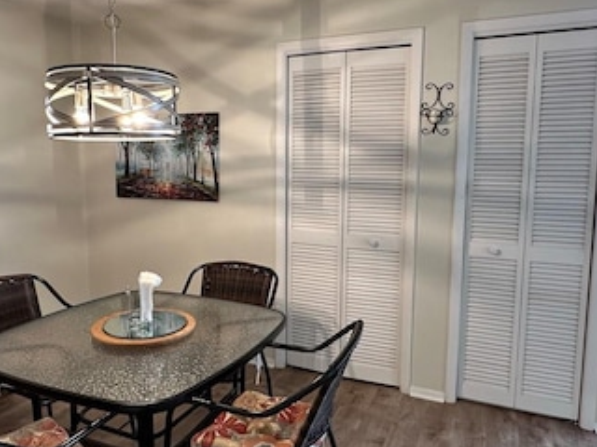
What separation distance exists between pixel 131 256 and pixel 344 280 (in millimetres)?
1799

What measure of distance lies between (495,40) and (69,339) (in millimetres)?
2647

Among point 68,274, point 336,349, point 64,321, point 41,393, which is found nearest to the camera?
point 41,393

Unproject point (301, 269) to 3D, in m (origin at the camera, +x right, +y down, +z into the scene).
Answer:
(0.01, 0.31, 3.43)

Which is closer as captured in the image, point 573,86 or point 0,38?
point 573,86

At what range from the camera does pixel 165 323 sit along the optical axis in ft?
7.33

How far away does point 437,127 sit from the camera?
2.93 m

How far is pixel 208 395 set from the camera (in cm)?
249

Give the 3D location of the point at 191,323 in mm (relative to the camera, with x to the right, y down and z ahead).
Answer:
(-492, 450, 2244)

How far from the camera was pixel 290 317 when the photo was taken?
351 centimetres

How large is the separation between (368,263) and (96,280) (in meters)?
2.36

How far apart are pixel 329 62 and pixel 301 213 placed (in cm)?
100

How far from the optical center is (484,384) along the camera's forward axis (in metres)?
3.04

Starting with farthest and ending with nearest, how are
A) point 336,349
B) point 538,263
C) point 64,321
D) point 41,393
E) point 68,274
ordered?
point 68,274 > point 336,349 > point 538,263 > point 64,321 > point 41,393

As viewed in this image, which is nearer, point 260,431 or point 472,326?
point 260,431

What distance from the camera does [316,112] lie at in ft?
10.6

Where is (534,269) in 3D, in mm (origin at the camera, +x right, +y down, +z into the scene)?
(1319, 253, 2849)

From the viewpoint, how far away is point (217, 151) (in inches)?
140

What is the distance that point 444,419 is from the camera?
289cm

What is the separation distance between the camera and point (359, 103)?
3.12 meters

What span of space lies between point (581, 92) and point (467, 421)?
6.24ft

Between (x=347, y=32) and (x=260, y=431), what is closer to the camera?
(x=260, y=431)

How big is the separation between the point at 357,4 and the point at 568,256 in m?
1.91
